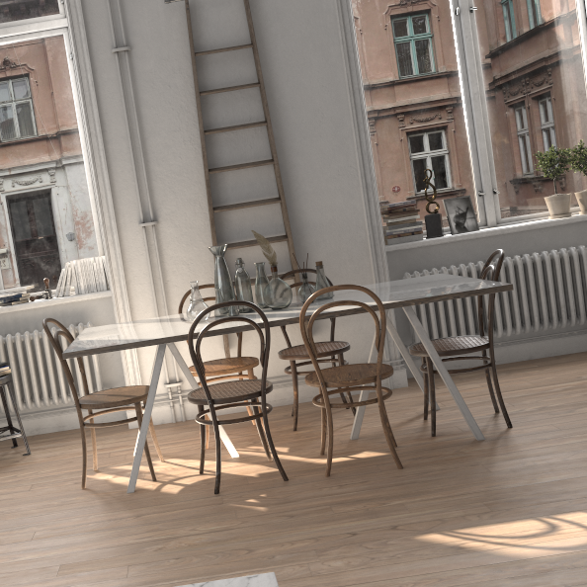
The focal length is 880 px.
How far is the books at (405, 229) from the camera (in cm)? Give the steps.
Opposite edges: (384, 229), (422, 227)
Real size: about 27.2 cm
Apparent size = sqrt((422 - 384)^2 + (229 - 227)^2) = 38 px
Depth = focal length * real size / apparent size = 880 * 27.2 / 38 = 629.9 cm
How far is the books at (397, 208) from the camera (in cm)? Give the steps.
Opposite edges: (381, 209), (416, 206)
Real size: about 24.9 cm
Apparent size = sqrt((416 - 381)^2 + (209 - 206)^2) = 35 px
Depth = focal length * real size / apparent size = 880 * 24.9 / 35 = 626.1 cm
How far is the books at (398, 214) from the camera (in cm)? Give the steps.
Opposite edges: (382, 216), (419, 212)
Real size: about 26.1 cm
Apparent size = sqrt((419 - 382)^2 + (216 - 212)^2) = 37 px
Depth = focal length * real size / apparent size = 880 * 26.1 / 37 = 620.8 cm
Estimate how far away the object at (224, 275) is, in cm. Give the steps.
Opposite edges: (219, 245), (227, 314)
Real size: about 39.0 cm
Apparent size = sqrt((227 - 219)^2 + (314 - 245)^2) = 69 px
Depth = focal length * real size / apparent size = 880 * 39.0 / 69 = 497.4 cm
